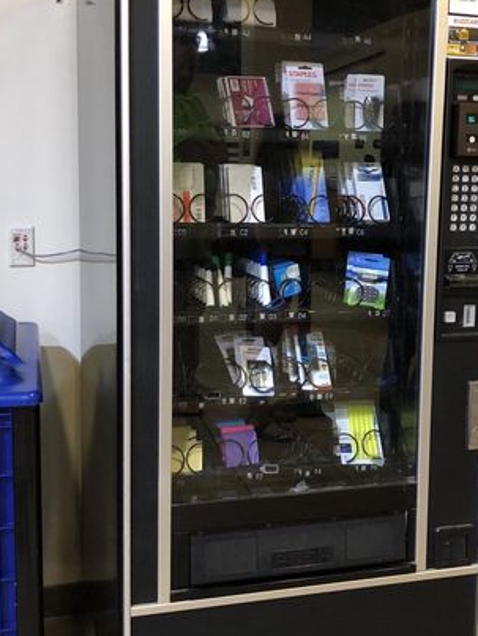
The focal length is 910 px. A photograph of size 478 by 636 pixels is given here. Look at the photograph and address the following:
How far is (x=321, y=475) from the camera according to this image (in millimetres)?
2146

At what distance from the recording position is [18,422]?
186 centimetres

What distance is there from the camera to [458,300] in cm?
210

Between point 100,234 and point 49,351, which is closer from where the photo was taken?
point 100,234

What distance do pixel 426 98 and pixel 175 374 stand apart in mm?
845

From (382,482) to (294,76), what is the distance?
0.98 metres

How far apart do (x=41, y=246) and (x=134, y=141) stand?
87 cm

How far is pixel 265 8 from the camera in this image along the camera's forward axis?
6.88 feet

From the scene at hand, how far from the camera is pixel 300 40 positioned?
213 centimetres

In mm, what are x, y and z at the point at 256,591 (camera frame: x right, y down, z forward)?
(40, 622, 2057)

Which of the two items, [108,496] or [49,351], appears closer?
[108,496]

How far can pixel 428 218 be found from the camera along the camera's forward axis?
2.05m

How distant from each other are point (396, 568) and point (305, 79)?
1.18 m

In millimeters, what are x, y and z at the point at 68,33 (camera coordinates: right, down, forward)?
(-474, -791, 2570)

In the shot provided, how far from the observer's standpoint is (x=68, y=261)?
105 inches

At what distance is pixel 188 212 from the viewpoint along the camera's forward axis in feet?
6.76

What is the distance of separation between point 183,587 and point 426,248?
3.08 ft

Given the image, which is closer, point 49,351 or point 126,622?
point 126,622

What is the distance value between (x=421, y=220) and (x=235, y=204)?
0.43 meters

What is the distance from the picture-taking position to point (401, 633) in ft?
7.11

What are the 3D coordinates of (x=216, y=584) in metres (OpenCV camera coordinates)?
(-0.05, 0.60, 2.04)
